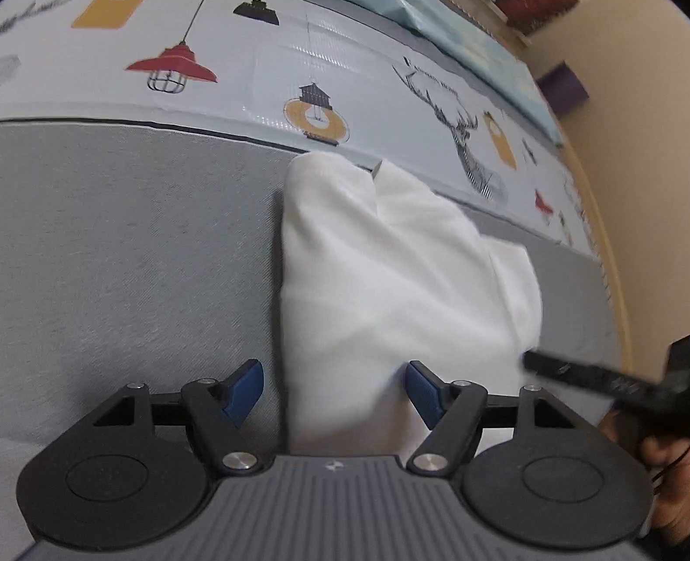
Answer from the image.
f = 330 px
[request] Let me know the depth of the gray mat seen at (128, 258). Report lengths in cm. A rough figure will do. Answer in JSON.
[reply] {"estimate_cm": 14}
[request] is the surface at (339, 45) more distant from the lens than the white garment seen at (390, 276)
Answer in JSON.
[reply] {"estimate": true}
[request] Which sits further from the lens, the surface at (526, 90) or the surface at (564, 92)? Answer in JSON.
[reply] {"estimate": "surface at (564, 92)"}
